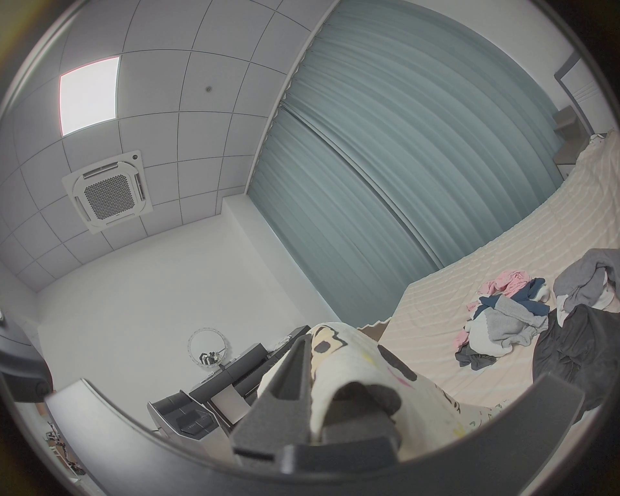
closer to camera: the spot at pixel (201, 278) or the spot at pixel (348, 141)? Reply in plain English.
The closer one is the spot at pixel (348, 141).
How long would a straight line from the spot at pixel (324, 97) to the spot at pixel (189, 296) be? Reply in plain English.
It's about 9.4 feet.
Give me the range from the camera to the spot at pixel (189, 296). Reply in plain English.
The camera is 6.3 feet from the spot at pixel (189, 296).
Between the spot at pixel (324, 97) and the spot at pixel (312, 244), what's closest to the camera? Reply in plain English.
the spot at pixel (324, 97)
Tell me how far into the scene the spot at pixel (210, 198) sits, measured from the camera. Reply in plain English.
About 7.8 feet.
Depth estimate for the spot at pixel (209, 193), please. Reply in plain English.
Looks like 7.5 feet.
